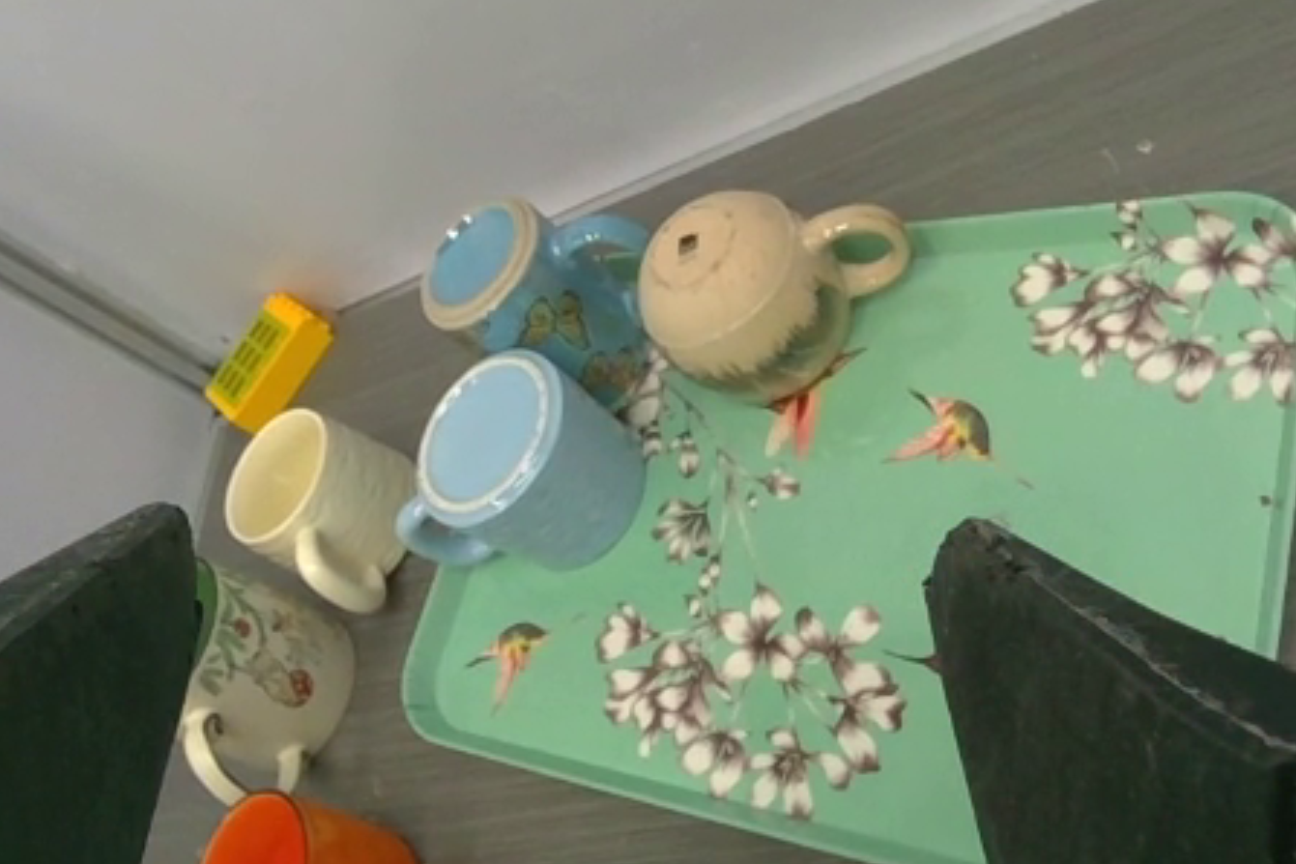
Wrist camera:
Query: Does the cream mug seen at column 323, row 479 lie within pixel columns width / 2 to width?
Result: no
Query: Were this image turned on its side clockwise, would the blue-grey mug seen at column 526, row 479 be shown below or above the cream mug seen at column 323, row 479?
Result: below
